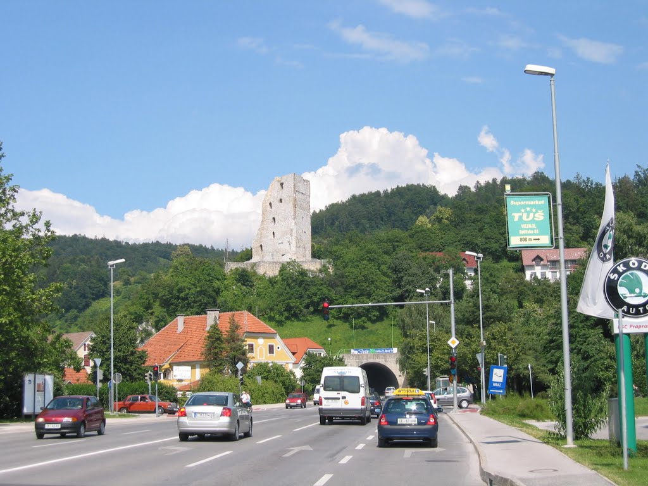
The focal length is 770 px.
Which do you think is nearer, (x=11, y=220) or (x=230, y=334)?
(x=11, y=220)

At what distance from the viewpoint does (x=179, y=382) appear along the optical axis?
73500 mm

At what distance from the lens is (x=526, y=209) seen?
19156mm

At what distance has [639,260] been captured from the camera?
47.0 feet

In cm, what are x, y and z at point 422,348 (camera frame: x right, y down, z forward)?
(991, 1068, 7738)

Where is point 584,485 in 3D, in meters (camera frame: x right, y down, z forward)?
(3.82, 3.55, 11.26)

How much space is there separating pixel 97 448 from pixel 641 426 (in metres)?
17.6

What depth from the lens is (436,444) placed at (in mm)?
20797

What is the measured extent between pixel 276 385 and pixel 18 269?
114ft

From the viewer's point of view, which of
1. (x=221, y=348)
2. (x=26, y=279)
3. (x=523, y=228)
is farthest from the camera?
(x=221, y=348)

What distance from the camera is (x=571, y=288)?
58219 millimetres

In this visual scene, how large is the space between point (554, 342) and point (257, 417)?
21070 millimetres

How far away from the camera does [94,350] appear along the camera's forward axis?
65.0m

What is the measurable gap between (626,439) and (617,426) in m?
3.07

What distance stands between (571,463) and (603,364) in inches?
1368

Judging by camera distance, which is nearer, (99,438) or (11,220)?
(99,438)

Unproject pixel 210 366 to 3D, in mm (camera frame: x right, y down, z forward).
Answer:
(-9797, 10616, 66250)

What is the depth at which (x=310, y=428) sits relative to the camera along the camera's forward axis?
29797mm

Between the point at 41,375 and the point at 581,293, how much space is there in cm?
3304

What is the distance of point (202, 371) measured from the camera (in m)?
74.1

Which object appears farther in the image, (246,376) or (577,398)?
(246,376)

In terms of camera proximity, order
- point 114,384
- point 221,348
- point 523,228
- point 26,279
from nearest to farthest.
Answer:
point 523,228 < point 26,279 < point 114,384 < point 221,348

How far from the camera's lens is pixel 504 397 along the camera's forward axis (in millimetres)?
39344
